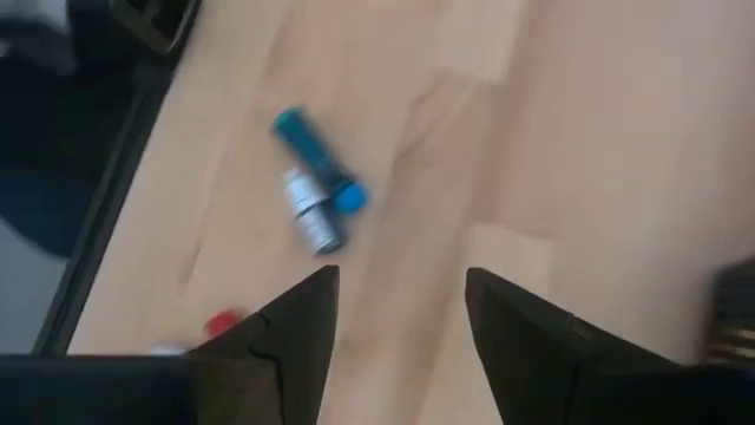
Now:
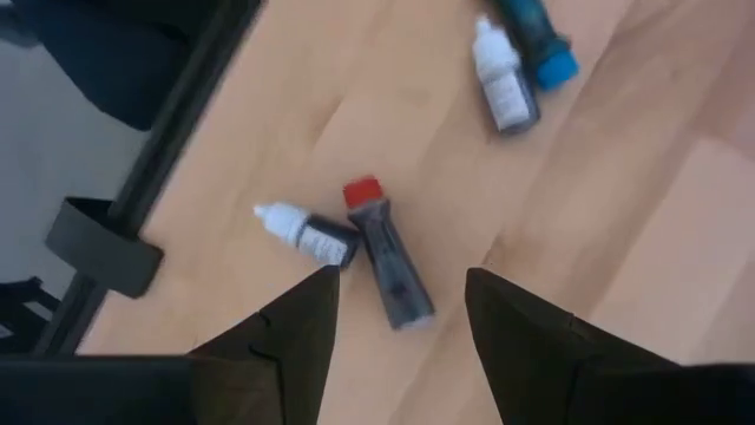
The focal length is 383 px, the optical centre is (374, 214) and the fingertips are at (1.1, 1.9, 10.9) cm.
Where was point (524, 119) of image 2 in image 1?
[330, 242]
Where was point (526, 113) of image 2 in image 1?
[331, 237]
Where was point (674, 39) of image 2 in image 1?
[439, 153]
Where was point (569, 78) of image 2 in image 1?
[359, 206]
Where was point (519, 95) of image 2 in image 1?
[324, 224]
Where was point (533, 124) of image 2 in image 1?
[343, 242]
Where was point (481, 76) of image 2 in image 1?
[296, 212]
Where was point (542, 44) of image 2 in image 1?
[331, 184]
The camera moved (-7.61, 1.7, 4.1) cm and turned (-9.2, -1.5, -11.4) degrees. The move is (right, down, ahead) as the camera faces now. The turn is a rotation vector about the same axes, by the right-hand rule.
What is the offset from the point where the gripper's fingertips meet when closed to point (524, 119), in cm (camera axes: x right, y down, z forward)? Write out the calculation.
In image 1: (330, 242)
Lens distortion: small
Without the rotation = (330, 242) rotated by (9.2, 1.5, 11.4) degrees = (341, 172)
Shift in x = 341 − 524 = -183 px
Pixels from centre = 341 − 374 = -33 px
Depth = (focal length × move right − pixels from centre × move ahead) ÷ shift = (383 × (-7.61) − (-33) × 4.1) ÷ (-183) = (-2914.63 − (-135.3)) ÷ (-183) = -2779.33 ÷ (-183) = 15.2 cm
Right of the camera = (x − centre x) × depth ÷ focal length = (524 − 374) × 15.2 ÷ 383 = 6.0 cm
Down from the camera = (y − centre y) × depth ÷ focal length = (119 − 214) × 15.2 ÷ 383 = -3.8 cm
Offset = (right, down, depth) − fingertips = (6.0, -3.8, 15.2) − (1.1, 1.9, 10.9) = (4.9, -5.7, 4.3) cm
Is that point where the fingertips would close? no
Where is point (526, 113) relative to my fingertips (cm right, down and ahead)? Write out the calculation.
In image 1: (331, 237)
Lens distortion: small
Without the rotation = (331, 237) rotated by (9.2, 1.5, 11.4) degrees = (343, 168)
Shift in x = 343 − 526 = -183 px
Pixels from centre = 343 − 374 = -31 px
Depth = (focal length × move right − pixels from centre × move ahead) ÷ shift = (383 × (-7.61) − (-31) × 4.1) ÷ (-183) = (-2914.63 − (-127.1)) ÷ (-183) = -2787.53 ÷ (-183) = 15.2 cm
Right of the camera = (x − centre x) × depth ÷ focal length = (526 − 374) × 15.2 ÷ 383 = 6.0 cm
Down from the camera = (y − centre y) × depth ÷ focal length = (113 − 214) × 15.2 ÷ 383 = -4.0 cm
Offset = (right, down, depth) − fingertips = (6.0, -4.0, 15.2) − (1.1, 1.9, 10.9) = (4.9, -5.9, 4.3) cm
Is that point where the fingertips would close? no
